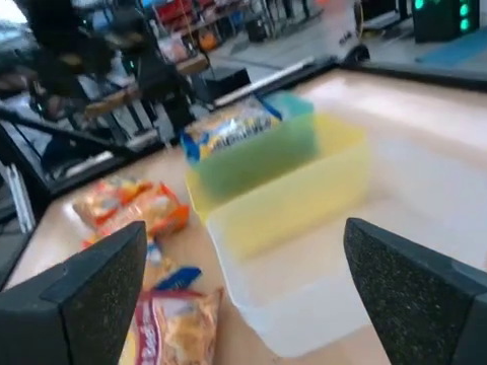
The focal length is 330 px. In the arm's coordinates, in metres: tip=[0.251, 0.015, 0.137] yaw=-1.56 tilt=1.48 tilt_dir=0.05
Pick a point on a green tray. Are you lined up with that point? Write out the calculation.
Green tray: pixel (258, 166)
Where the gripper would land if lowered vertically: below the image
Error right in the image ≈ -0.002 m
Error up in the image ≈ 0.303 m
Image right, in the arm's axes = (cos(yaw), sin(yaw)) = (cos(-1.56), sin(-1.56)) = (0.011, -1.000)
Image up, in the arm's axes = (-sin(yaw), cos(yaw)) = (1.000, 0.011)
Move = error right * image right + error up * image up = -0.002 * (0.011, -1.000) + 0.303 * (1.000, 0.011) = (0.303, 0.005) m
Goal = tip + move = (0.251, 0.015) + (0.303, 0.005) = (0.554, 0.020) m
Distance to move = sqrt(0.303^2 + 0.005^2) = 0.303 m
Lined up (within 0.02 m)? 0.303 >= 0.02, so no
